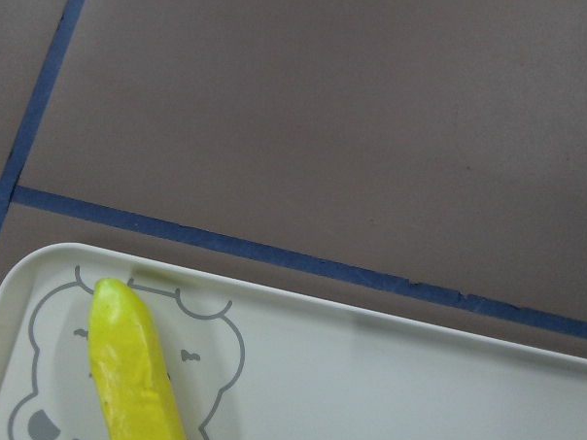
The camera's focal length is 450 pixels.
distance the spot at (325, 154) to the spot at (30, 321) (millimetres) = 186
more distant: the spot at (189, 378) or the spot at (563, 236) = spot at (563, 236)
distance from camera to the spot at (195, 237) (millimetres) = 254
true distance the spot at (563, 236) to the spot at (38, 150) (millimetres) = 314
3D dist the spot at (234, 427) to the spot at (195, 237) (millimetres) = 103
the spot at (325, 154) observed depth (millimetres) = 271
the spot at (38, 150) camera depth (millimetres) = 253
